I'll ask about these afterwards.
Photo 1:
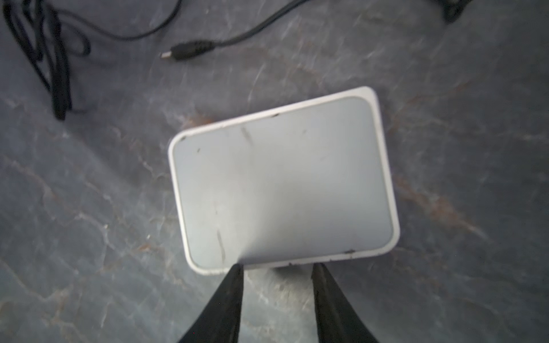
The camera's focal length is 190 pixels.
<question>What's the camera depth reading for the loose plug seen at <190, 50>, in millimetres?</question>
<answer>About 116 millimetres.</answer>
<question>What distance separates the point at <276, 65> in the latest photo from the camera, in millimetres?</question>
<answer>About 112 millimetres.</answer>
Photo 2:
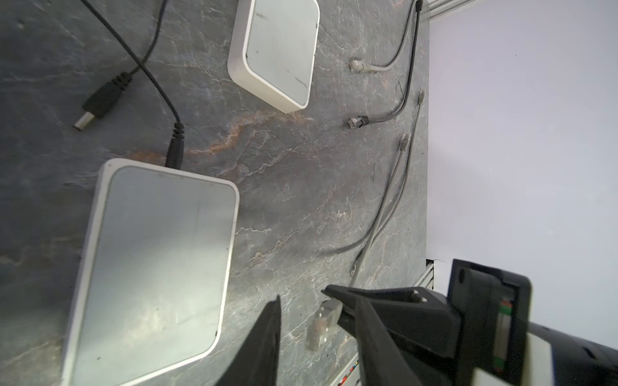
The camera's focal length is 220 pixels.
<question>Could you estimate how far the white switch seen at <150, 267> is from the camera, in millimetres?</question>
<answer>About 113 millimetres.</answer>
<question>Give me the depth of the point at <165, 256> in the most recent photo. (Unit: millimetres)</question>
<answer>About 118 millimetres.</answer>
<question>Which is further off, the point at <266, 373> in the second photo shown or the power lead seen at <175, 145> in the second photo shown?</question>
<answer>The power lead seen at <175, 145> in the second photo shown.</answer>
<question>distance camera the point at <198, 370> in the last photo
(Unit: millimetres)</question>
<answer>About 154 millimetres.</answer>
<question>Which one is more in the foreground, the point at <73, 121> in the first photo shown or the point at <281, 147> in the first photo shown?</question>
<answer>The point at <281, 147> in the first photo shown.</answer>
